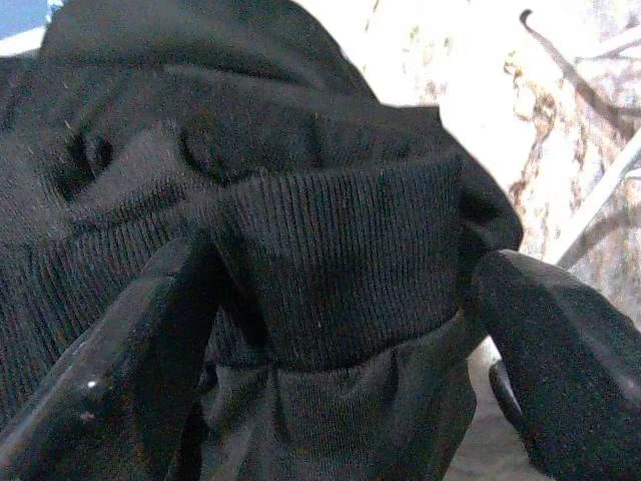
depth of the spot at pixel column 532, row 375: 7 centimetres.
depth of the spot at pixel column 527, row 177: 74 centimetres.
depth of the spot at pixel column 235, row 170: 11 centimetres.
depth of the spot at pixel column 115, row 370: 6 centimetres.
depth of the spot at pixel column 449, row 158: 10 centimetres.
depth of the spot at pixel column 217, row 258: 9 centimetres.
